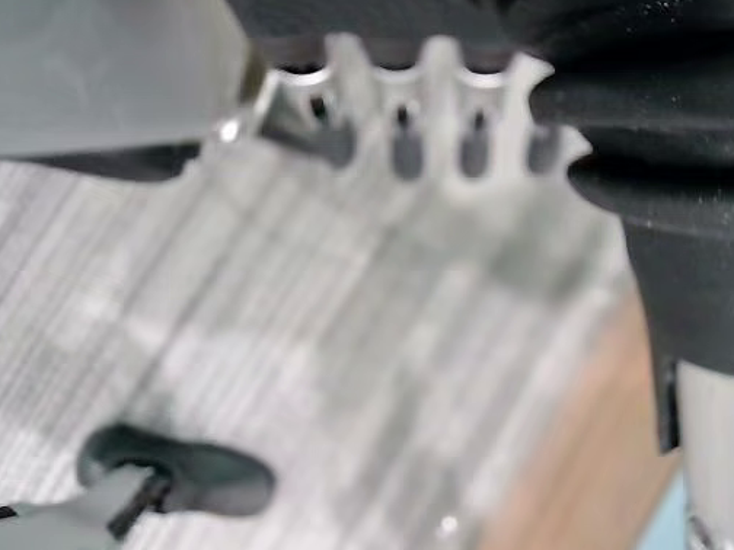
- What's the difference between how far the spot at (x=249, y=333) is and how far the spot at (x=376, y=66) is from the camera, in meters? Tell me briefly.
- The spot at (x=249, y=333) sits deeper in the scene than the spot at (x=376, y=66), by 0.371 m.
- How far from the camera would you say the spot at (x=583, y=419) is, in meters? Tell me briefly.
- Relative to the camera, the spot at (x=583, y=419) sits at a depth of 0.507 m.
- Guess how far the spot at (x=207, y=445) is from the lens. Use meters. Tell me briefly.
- In this image, the depth of the spot at (x=207, y=445) is roughly 0.500 m.
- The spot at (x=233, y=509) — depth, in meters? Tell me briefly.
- Looking through the camera, the spot at (x=233, y=509) is about 0.510 m away.
